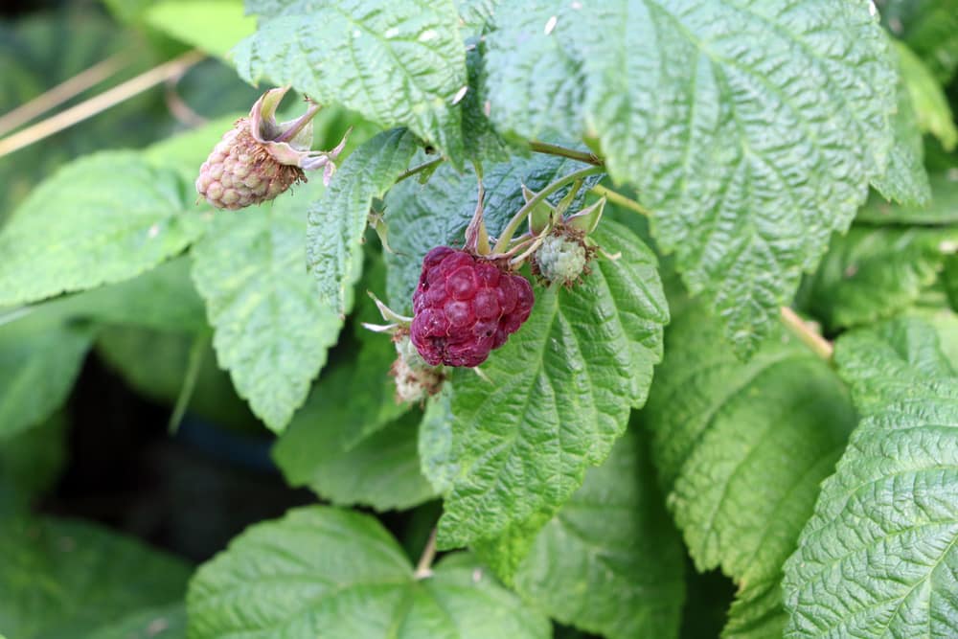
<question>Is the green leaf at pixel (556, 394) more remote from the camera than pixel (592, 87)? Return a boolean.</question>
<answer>true</answer>
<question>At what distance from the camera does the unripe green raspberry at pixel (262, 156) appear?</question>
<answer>21.1 centimetres</answer>
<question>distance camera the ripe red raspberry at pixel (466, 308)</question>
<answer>19.6 centimetres</answer>
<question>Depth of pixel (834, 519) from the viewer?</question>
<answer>22.0 centimetres</answer>
